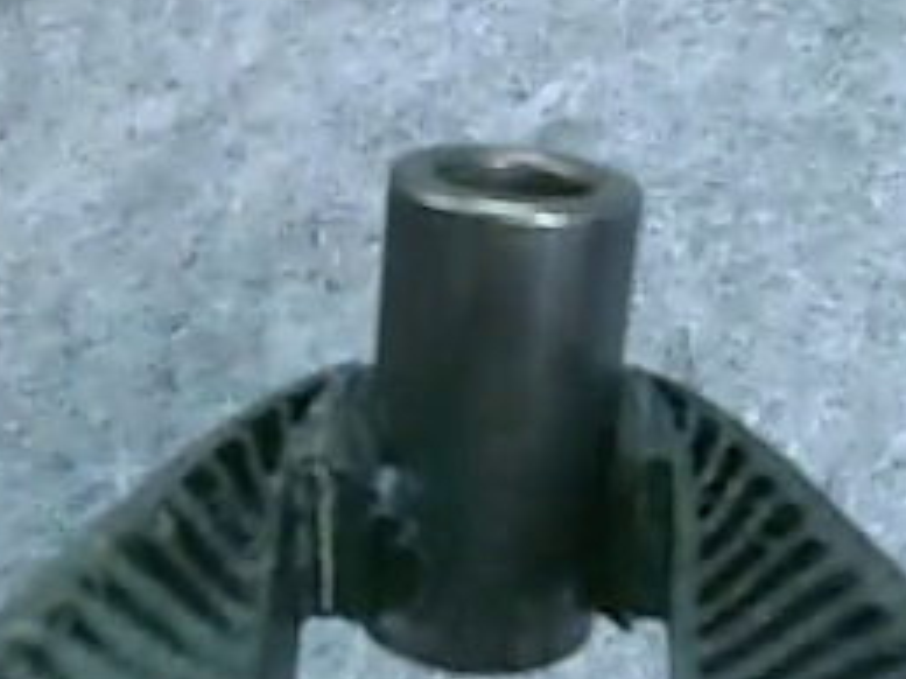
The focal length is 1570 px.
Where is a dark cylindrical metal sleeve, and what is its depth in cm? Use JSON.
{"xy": [508, 267], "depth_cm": 11.3}
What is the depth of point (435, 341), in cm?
11.6
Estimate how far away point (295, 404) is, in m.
0.12
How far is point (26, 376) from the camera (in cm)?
20.8
